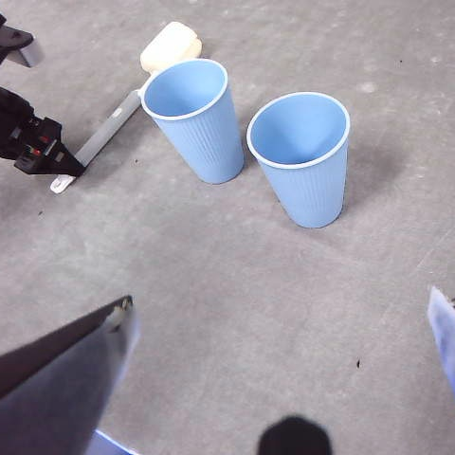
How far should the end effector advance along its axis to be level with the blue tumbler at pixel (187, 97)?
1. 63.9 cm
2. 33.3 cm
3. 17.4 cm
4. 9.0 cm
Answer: 2.
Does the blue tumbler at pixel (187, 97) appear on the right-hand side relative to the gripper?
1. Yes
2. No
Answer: 2.
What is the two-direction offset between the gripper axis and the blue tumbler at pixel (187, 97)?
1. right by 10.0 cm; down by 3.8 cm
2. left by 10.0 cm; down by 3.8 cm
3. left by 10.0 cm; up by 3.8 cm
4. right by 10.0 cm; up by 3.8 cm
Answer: 3.
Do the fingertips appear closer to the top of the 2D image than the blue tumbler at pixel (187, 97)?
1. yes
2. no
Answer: 2.
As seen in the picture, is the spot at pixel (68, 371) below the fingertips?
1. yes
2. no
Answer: 1.
